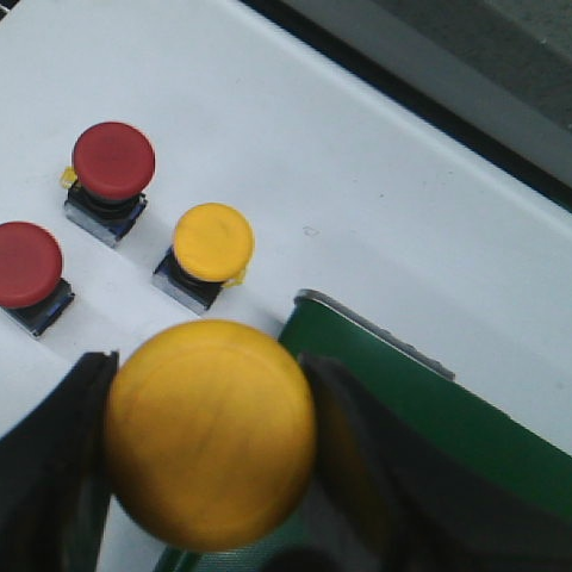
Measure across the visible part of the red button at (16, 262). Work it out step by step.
Real size ~ 3.7 cm
Edge pixels: (16, 222), (16, 308)
Apparent size = 308 - 222 = 86 px
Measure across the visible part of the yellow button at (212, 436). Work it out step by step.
Real size ~ 3.7 cm
Edge pixels: (104, 436), (314, 436)
Apparent size = 314 - 104 = 210 px
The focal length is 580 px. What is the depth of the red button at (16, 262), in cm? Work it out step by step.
Distance = focal length * real size / apparent size = 580 * 3.7 / 86 = 25.0 cm
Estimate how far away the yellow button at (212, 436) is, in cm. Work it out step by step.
Distance = focal length * real size / apparent size = 580 * 3.7 / 210 = 10.2 cm
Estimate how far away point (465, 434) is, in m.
0.267
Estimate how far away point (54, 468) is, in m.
0.077
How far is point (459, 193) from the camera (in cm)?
39.0
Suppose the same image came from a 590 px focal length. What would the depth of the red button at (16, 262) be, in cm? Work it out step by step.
Distance = focal length * real size / apparent size = 590 * 3.7 / 86 = 25.4 cm
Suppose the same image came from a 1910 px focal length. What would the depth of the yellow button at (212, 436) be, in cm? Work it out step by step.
Distance = focal length * real size / apparent size = 1910 * 3.7 / 210 = 33.7 cm
